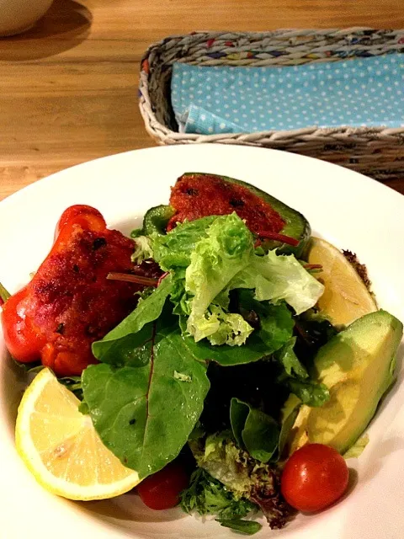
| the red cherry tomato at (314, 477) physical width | 28 mm. |
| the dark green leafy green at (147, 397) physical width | 49 mm. |
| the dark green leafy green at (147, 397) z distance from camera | 345 mm. |
